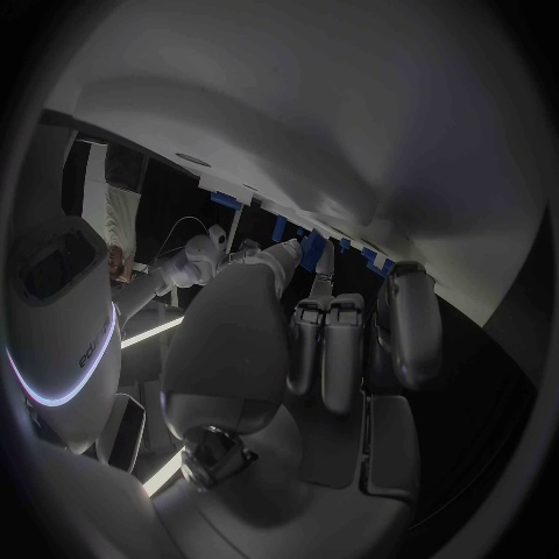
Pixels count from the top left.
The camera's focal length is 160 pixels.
Input: How much distance separates the camera from pixel (283, 153)?
Output: Approximately 0.040m.
Input: How much distance separates the camera from pixel (335, 169)?
Output: Approximately 0.044m.
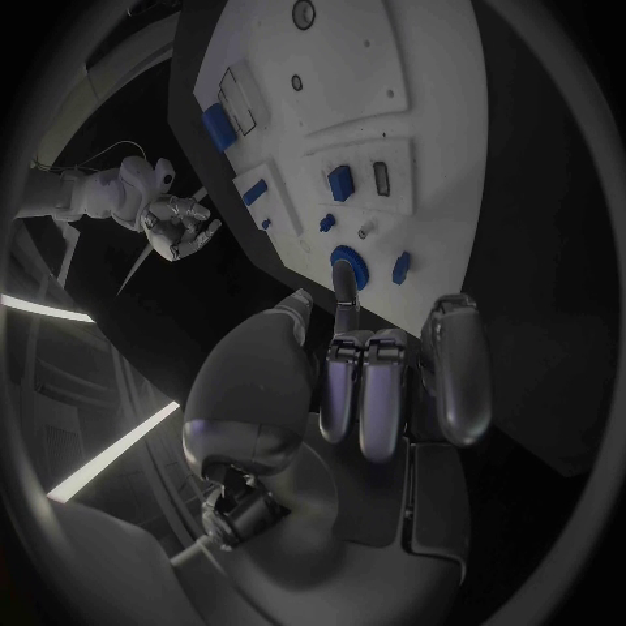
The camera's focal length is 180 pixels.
Input: How much distance separates the camera from pixel (421, 215)?
Output: Approximately 0.123m.
Input: How much distance separates the camera from pixel (427, 254)?
Output: Approximately 0.143m.
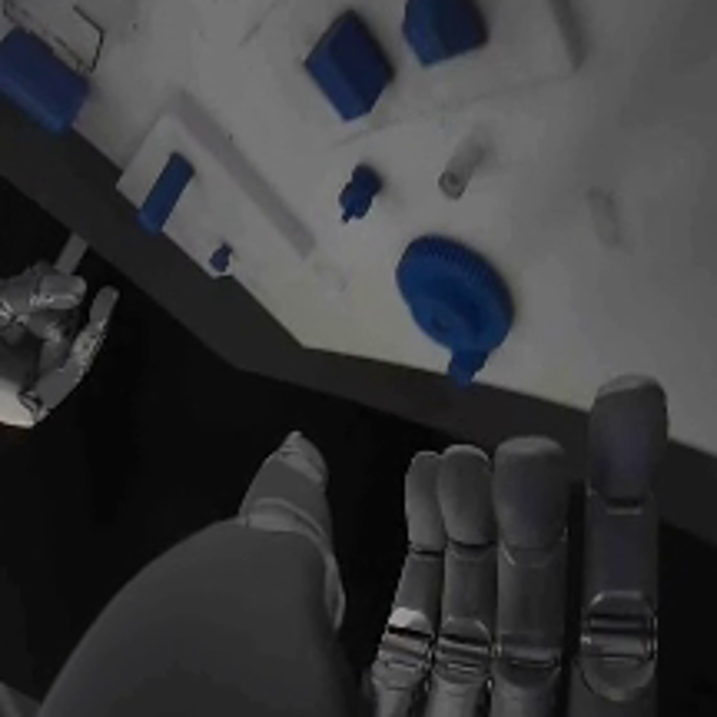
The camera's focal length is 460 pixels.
Input: How much distance separates the camera from pixel (482, 409)?
Output: Approximately 0.331m.
Input: How much distance separates the camera from pixel (51, 539)?
Output: Approximately 1.085m.
